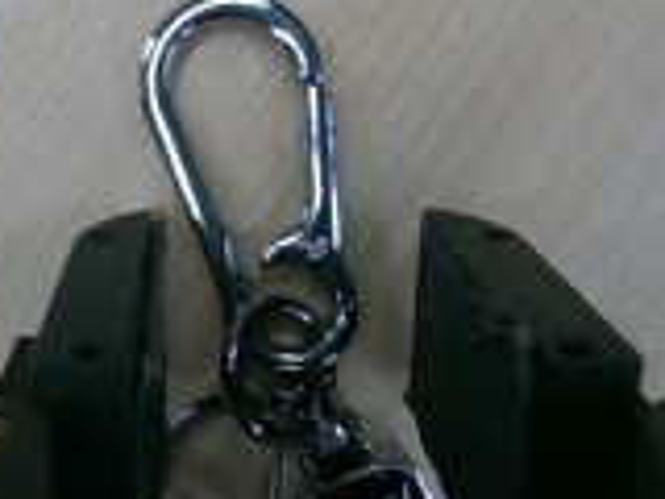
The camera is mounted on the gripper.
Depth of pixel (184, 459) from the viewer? 0.114 m, roughly.
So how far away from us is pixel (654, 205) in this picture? It's roughly 0.118 m from the lens.
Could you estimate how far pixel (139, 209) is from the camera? That's 0.110 m.
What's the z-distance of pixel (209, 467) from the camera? It's roughly 0.114 m from the lens.
